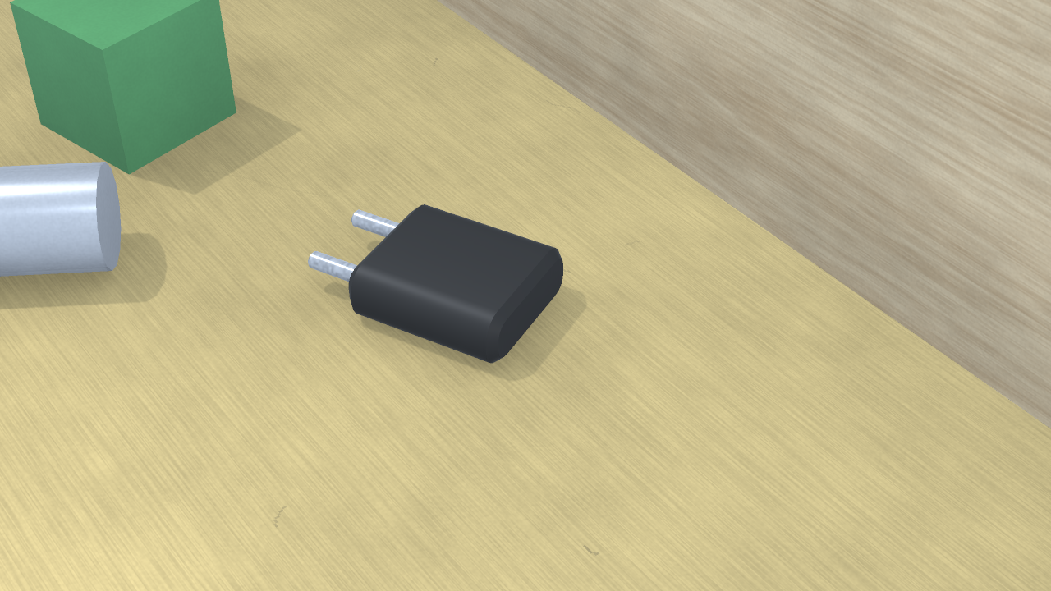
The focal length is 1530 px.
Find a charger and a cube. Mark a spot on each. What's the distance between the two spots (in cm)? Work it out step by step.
Charger: at (450, 280), depth ≈ 35.6 cm
Cube: at (126, 73), depth ≈ 39.9 cm
Offset across the image ≈ 10.2 cm
Depth offset = 39.9 - 35.6 = 4.3 cm
Total distance = √(offset across the image² + depth offset²) = √(10.2² + 4.3²) = 11.1 cm
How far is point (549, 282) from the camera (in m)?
0.365
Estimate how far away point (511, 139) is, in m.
0.426
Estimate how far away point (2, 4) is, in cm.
48.6
